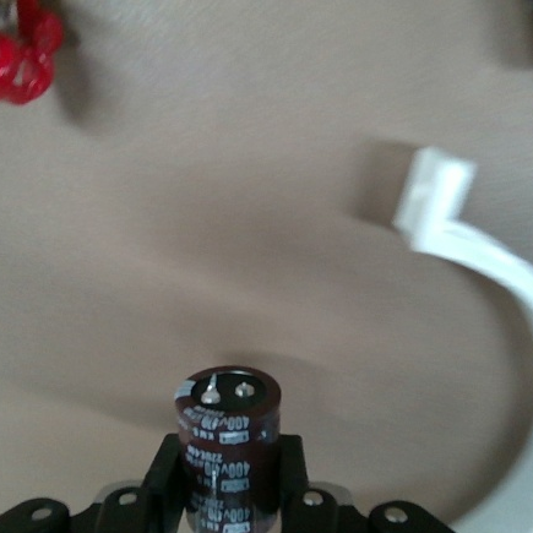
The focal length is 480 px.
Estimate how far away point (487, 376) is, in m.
0.174
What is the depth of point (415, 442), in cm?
18.6
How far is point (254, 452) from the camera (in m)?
0.134
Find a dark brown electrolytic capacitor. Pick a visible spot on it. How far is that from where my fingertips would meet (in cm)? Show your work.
Where the fingertips would meet: at (231, 478), depth ≈ 16.4 cm
Dark brown electrolytic capacitor: at (228, 446), depth ≈ 13.1 cm
Ahead = object depth - fingertip depth = 13.1 - 16.4 = -3.3 cm
Right of the fingertips ≈ 0.1 cm
Down from the fingertips ≈ -2.2 cm
Distance = √(ahead² + right² + down²) = √((-3.3)² + 0.1² + (-2.2)²) = 4.0 cm
